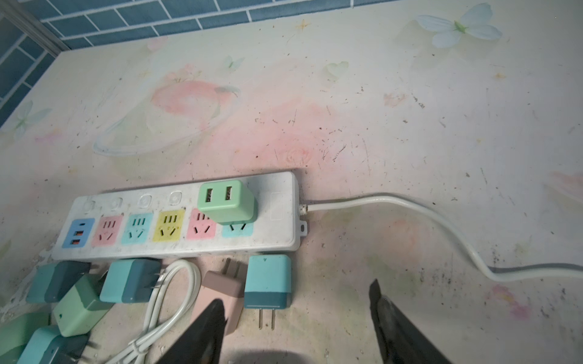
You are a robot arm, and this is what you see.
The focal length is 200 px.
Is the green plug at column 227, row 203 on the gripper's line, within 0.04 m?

no

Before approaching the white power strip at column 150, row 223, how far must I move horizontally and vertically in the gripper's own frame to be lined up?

left by 0.167 m and down by 0.051 m

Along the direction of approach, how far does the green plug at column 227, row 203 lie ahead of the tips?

approximately 0.091 m

